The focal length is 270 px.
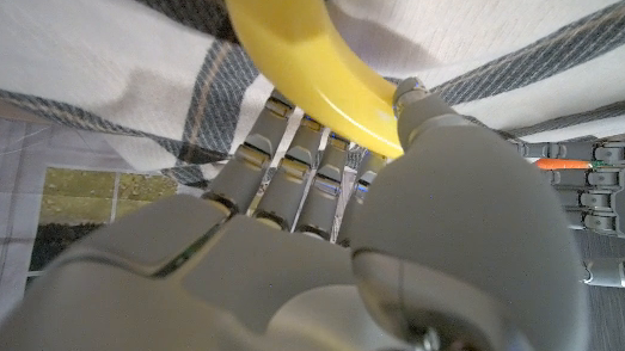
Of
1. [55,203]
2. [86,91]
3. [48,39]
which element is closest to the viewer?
[48,39]

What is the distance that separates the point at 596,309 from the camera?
48.53 inches

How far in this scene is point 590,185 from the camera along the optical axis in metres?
0.246

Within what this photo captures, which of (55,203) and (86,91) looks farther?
(55,203)

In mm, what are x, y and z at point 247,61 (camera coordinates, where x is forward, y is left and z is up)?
(195, 46, 76)

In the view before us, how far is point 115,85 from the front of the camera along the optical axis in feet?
0.696

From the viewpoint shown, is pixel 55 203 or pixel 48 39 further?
pixel 55 203

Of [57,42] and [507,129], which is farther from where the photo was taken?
[507,129]

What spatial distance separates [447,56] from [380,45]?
1.92 inches

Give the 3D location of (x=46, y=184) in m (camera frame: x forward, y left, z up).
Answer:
(0.382, 0.348, -0.011)

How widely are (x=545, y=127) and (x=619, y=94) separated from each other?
80 mm

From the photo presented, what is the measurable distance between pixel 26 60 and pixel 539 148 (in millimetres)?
445

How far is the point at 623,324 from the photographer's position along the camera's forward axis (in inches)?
45.41

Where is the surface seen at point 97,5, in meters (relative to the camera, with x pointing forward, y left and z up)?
(0.153, 0.115, 0.085)

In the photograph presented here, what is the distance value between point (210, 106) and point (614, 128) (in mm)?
438

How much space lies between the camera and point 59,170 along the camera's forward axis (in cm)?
38.9

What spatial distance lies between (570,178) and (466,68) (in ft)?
0.632

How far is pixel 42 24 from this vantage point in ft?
0.546

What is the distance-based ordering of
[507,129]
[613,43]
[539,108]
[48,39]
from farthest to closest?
[507,129] → [539,108] → [48,39] → [613,43]

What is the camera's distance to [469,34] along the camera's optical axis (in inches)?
5.93

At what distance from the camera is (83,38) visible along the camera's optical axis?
0.179m

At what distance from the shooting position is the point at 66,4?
0.153 m

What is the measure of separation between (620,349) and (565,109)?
1.728 m
